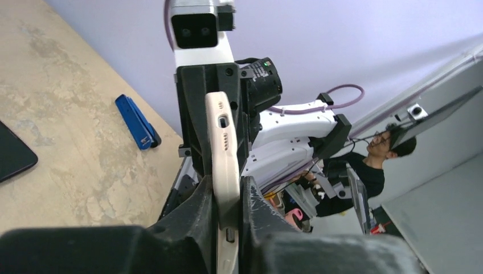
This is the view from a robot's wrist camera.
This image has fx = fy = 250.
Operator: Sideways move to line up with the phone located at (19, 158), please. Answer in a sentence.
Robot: To be in line with the phone located at (19, 158), the fingertips should slide 31.3 centimeters to the left.
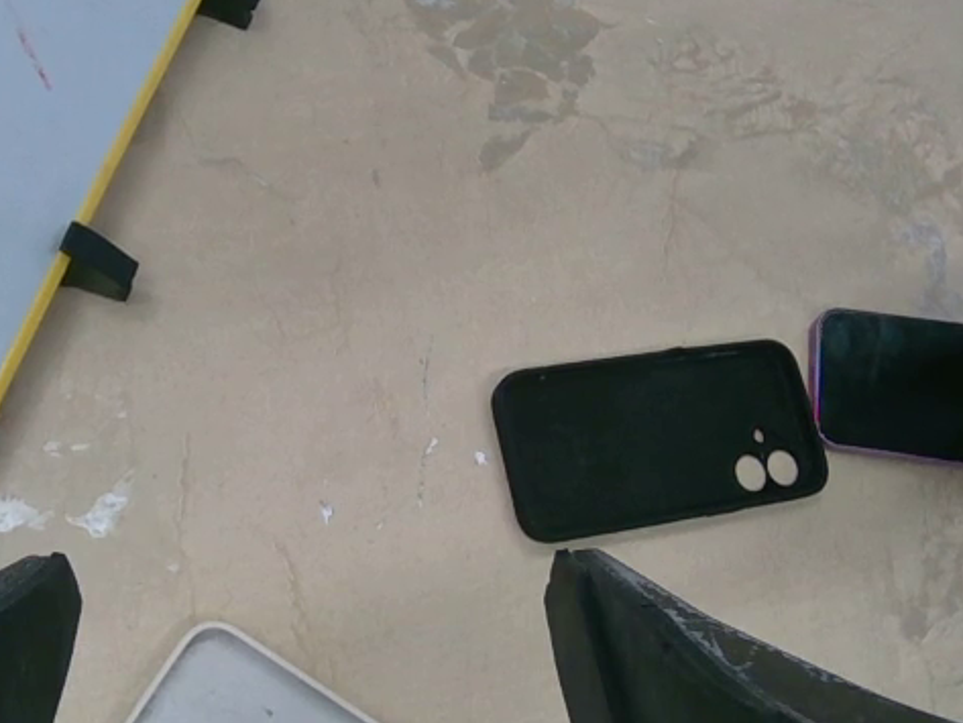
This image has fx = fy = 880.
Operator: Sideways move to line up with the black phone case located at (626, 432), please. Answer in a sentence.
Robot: To be in line with the black phone case located at (626, 432), the fingertips should slide 12.5 centimeters to the right.
